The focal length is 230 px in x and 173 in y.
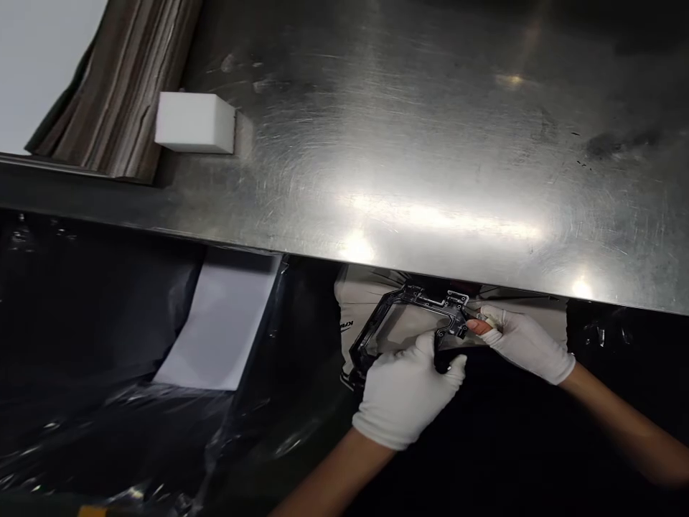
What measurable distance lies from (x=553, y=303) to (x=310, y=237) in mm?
420

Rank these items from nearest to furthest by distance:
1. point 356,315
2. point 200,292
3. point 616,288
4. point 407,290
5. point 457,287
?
point 616,288, point 407,290, point 457,287, point 356,315, point 200,292

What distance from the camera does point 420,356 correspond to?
0.890 feet

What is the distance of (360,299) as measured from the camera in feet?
1.500

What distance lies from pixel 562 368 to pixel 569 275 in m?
0.145

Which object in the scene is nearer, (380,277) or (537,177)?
(537,177)

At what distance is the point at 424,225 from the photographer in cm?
22.7

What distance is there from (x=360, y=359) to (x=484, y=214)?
0.998 feet

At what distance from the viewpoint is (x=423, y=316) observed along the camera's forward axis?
0.395 m

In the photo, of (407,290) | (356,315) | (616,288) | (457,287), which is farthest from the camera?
(356,315)

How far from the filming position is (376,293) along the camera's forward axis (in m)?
0.437

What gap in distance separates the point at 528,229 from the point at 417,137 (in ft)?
0.554

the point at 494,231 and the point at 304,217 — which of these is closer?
the point at 494,231

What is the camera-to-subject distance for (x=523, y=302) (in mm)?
330

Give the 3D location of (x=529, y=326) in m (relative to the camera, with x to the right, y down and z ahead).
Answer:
(0.210, 0.112, 0.224)

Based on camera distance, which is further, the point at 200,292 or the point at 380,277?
the point at 200,292

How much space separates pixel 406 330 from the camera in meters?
0.394

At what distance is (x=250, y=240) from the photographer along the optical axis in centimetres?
29.0

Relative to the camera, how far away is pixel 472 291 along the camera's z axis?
0.386m

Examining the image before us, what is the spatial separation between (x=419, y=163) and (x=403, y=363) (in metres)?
0.292

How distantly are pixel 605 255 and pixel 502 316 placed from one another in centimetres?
15.4

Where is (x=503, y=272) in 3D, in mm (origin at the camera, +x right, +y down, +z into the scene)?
(151, 20, 199)

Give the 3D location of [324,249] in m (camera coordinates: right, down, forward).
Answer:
(-0.017, -0.011, 0.263)
